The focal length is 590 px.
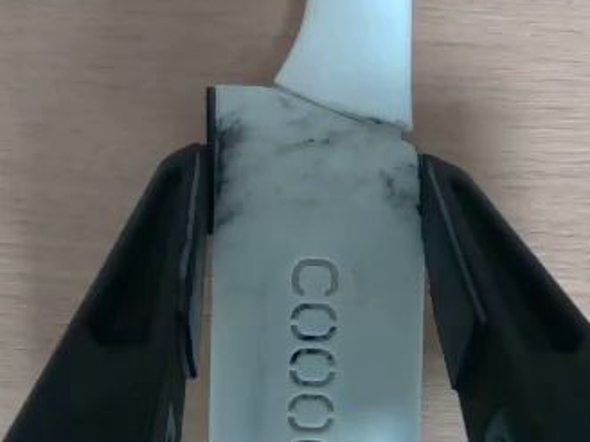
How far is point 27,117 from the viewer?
0.132m

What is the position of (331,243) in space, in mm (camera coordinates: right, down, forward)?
(7, 4, 119)

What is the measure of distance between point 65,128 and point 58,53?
0.018 metres

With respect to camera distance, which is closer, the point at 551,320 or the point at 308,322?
the point at 551,320

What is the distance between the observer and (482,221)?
10.6 centimetres

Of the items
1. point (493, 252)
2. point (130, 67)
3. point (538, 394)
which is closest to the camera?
point (538, 394)

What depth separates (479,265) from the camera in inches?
3.80

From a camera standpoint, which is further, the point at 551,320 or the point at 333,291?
the point at 333,291

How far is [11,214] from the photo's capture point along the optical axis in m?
0.130

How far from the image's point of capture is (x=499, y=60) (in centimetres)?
14.4

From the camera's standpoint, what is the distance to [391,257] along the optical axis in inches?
4.76

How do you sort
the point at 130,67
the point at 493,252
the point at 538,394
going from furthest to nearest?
1. the point at 130,67
2. the point at 493,252
3. the point at 538,394

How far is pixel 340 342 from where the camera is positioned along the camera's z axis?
11.9 cm

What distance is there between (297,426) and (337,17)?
8.6 centimetres

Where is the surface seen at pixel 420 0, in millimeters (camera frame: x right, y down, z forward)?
(30, -54, 142)

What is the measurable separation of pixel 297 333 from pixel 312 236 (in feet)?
0.064

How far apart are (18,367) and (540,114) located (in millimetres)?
136

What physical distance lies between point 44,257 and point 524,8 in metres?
0.130

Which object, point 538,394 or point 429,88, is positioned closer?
point 538,394

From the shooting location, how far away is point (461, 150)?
0.464 feet

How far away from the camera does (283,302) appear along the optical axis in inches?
4.66

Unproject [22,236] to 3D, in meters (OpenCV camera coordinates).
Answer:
(-0.062, 0.003, 0.130)

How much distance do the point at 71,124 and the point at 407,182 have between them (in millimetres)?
77
